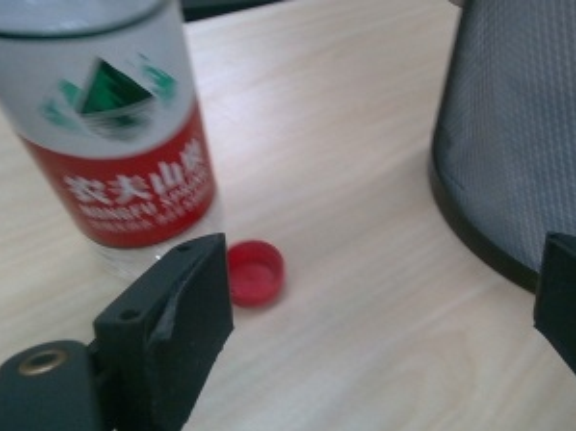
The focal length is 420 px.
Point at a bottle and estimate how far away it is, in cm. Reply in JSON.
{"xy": [79, 62], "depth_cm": 11.4}
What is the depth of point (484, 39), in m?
0.17
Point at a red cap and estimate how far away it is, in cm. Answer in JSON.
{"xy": [253, 254], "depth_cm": 21.2}
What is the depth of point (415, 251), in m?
0.23
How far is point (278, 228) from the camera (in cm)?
23.2
